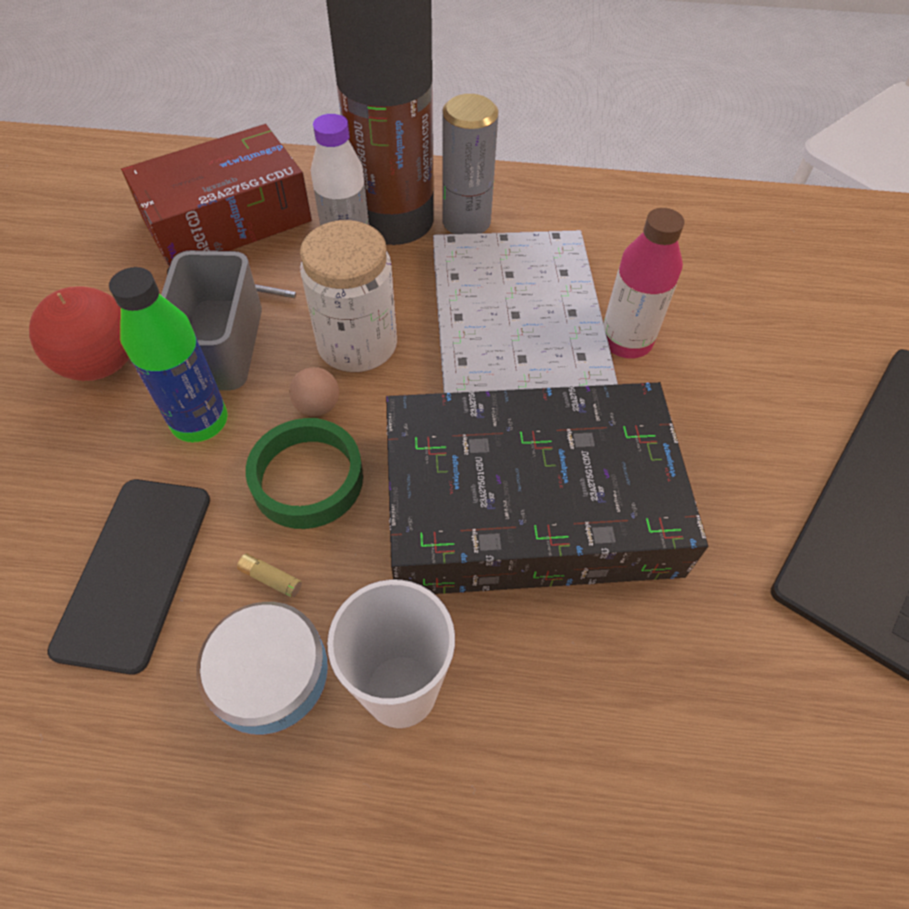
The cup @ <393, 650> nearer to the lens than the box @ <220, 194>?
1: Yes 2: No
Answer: 1: Yes
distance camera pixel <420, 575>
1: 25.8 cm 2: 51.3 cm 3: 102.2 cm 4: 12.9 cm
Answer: 2: 51.3 cm
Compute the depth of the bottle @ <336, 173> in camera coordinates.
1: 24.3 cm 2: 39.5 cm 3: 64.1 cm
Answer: 3: 64.1 cm
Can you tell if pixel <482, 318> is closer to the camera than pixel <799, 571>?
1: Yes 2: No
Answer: 2: No
